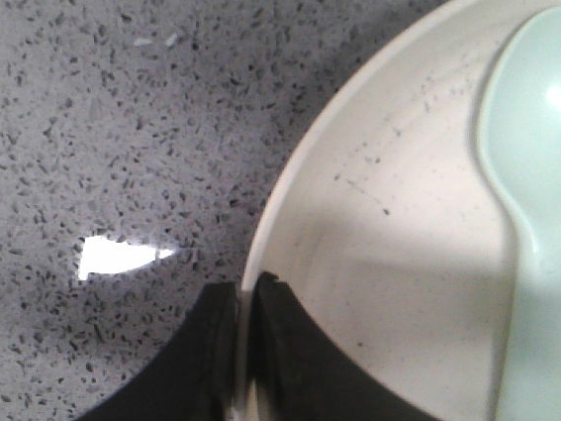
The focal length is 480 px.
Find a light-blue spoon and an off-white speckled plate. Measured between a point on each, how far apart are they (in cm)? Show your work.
Light-blue spoon: pixel (519, 114), depth ≈ 13.2 cm
Off-white speckled plate: pixel (386, 230), depth ≈ 13.9 cm
Gap in the image plane ≈ 4.6 cm
Depth gap = 13.9 - 13.2 = 0.7 cm
Total distance = sqrt(gap in the image plane^2 + depth gap^2) = sqrt(4.6^2 + 0.7^2) = 4.7 cm
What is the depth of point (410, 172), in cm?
13.7
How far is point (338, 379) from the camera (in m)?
0.07
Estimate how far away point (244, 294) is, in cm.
12.3
